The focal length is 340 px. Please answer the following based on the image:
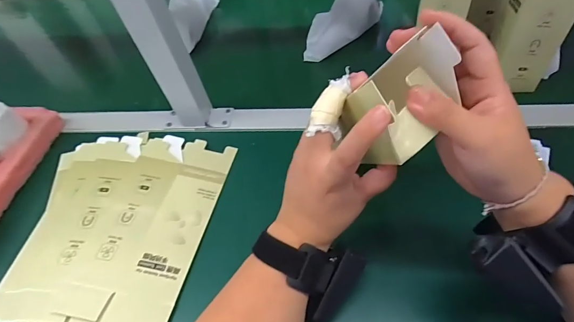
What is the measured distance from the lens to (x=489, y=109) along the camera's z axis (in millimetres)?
217

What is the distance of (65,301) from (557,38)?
627mm

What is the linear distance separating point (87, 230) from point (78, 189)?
0.06 m

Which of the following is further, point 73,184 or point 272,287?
point 73,184

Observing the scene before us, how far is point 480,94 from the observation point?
0.22m

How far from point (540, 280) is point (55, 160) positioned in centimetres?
58.4

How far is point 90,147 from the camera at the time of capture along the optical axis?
1.585 ft

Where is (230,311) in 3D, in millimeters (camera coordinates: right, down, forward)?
(-43, 119, 280)

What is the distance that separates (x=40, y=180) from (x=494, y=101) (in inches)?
22.13

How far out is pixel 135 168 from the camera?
0.46m

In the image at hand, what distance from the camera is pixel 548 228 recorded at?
22.2cm

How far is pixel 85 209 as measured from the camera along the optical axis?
0.42 m

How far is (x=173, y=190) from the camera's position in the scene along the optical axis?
43.7 centimetres

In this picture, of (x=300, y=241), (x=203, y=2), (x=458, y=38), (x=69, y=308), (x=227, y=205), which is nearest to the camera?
(x=458, y=38)

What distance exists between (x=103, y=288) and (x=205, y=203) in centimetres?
13.0

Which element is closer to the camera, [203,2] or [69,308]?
[69,308]

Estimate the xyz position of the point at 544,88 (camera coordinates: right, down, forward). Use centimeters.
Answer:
(45.1, -12.6, 55.6)

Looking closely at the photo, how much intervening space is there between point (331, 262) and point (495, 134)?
6.79 inches

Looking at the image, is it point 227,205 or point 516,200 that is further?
point 227,205

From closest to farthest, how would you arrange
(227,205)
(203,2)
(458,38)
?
(458,38) → (227,205) → (203,2)

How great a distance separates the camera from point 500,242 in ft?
0.74

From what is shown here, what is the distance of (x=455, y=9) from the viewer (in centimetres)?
40.1

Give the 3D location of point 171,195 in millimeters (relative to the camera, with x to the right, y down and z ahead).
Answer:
(-139, 41, 432)
